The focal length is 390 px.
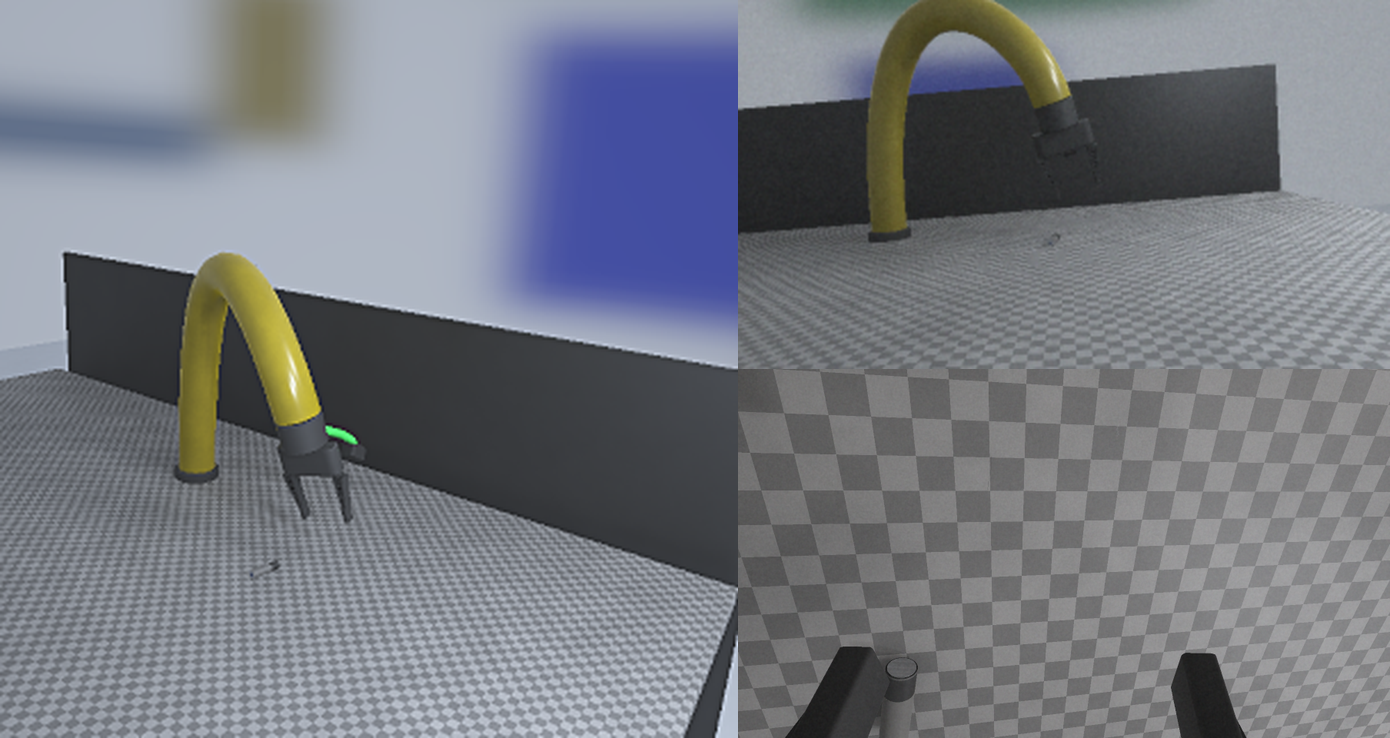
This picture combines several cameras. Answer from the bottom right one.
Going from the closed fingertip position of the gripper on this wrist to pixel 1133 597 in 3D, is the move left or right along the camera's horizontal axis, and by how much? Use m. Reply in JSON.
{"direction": "right", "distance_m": 0.044}

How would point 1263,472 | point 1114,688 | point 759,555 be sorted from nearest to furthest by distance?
point 759,555
point 1263,472
point 1114,688

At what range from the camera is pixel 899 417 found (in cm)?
14.2

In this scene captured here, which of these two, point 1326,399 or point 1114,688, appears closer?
point 1326,399

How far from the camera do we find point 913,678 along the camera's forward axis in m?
0.185

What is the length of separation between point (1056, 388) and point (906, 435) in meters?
0.058

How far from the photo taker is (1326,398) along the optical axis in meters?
0.172

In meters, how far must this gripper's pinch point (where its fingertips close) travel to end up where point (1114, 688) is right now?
0.144

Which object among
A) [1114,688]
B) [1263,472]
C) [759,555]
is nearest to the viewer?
[759,555]

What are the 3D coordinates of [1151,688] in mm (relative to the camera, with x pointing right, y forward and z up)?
(53, 239, -82)

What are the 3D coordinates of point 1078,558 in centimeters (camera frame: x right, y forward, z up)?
(0.7, 18.5, -0.2)

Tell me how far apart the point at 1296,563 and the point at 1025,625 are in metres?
0.149

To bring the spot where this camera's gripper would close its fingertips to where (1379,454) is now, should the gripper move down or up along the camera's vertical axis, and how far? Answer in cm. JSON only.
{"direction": "up", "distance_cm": 7.7}

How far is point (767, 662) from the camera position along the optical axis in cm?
17.8

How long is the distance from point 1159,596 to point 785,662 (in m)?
0.181

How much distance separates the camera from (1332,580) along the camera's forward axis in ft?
0.740

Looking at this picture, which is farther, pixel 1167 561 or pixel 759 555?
pixel 1167 561

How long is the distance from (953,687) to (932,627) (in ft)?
0.132

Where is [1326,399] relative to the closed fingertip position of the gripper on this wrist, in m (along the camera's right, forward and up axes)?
(0.124, 0.070, 0.097)

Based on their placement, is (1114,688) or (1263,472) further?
(1114,688)

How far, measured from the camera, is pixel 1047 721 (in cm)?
23.3

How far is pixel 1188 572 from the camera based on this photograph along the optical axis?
7.95 inches

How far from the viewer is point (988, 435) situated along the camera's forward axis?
0.151 metres

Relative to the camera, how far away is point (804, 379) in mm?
131

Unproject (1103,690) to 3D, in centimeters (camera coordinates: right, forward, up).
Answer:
(2.3, 23.1, -8.0)

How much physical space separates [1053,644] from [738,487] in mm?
148

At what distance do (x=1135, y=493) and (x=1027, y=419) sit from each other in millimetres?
57
